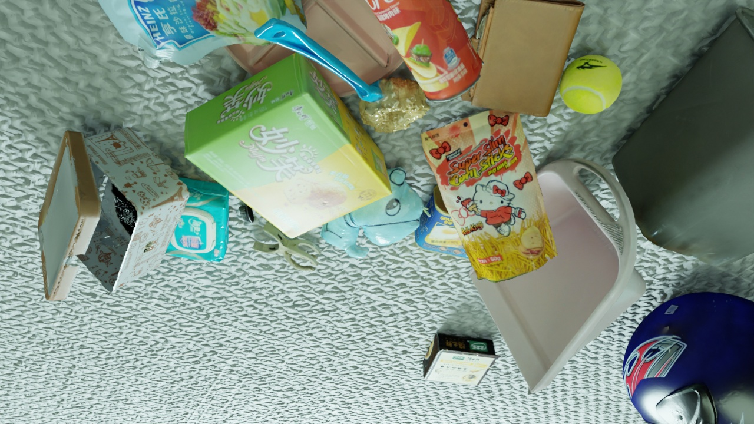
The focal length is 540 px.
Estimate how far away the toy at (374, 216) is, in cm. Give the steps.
Edges: (324, 240), (405, 172)
Physical size parallel to the image plane: about 14.8 cm
Size in pixels = sqrt((405 - 324)^2 + (240 - 172)^2) = 106 px
Depth = focal length * physical size / size in pixels = 540 * 14.8 / 106 = 75.4 cm
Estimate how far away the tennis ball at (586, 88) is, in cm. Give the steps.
Edges: (559, 84), (621, 84)
Physical size parallel to the image plane: about 7.1 cm
Size in pixels = 621 - 559 = 62 px
Depth = focal length * physical size / size in pixels = 540 * 7.1 / 62 = 61.8 cm
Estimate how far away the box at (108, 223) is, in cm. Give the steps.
Edges: (112, 130), (112, 291)
Physical size parallel to the image plane: about 19.6 cm
Size in pixels = 291 - 130 = 161 px
Depth = focal length * physical size / size in pixels = 540 * 19.6 / 161 = 65.7 cm
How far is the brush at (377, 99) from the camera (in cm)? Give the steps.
Edges: (254, 33), (426, 113)
Physical size parallel to the image plane: about 19.5 cm
Size in pixels = sqrt((426 - 254)^2 + (113 - 33)^2) = 190 px
Depth = focal length * physical size / size in pixels = 540 * 19.5 / 190 = 55.4 cm
